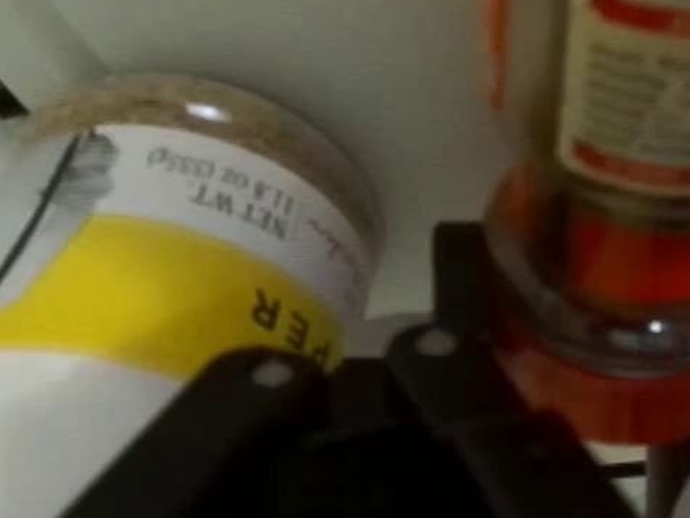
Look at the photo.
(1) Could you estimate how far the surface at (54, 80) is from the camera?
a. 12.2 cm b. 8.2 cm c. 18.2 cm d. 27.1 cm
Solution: c.
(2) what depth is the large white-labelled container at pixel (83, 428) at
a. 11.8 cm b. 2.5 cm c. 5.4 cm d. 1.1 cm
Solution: a.
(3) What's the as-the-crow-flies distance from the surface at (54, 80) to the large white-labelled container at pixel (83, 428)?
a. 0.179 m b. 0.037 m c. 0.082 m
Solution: c.
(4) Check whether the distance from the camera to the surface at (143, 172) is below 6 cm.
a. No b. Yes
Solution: a.
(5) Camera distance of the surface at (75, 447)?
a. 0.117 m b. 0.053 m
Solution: a.
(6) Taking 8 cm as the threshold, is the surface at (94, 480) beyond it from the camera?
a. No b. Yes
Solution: b.
